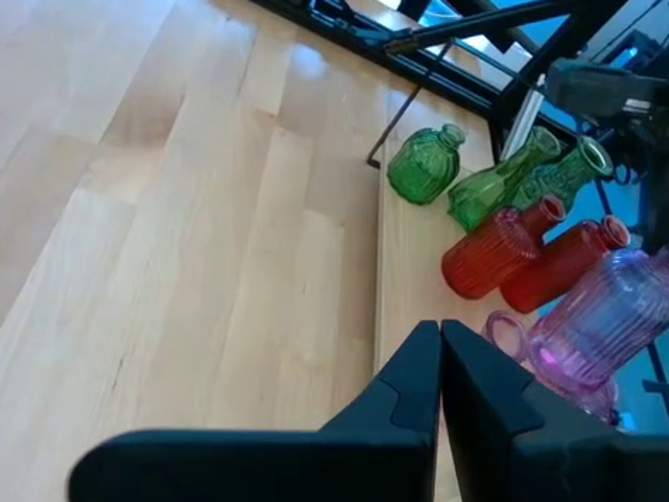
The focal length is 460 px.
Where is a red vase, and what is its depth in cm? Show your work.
Location: (497, 248)
Endpoints: (448, 284), (561, 202)
Size in pixels = √((561 - 448)² + (284 - 202)²) = 140 px
Physical size ≈ 13.3 cm
Depth = focal length · physical size / size in pixels = 460 · 13.3 / 140 = 43.7 cm
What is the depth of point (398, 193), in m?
0.49
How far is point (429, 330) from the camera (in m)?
0.10
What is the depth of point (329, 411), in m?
0.38
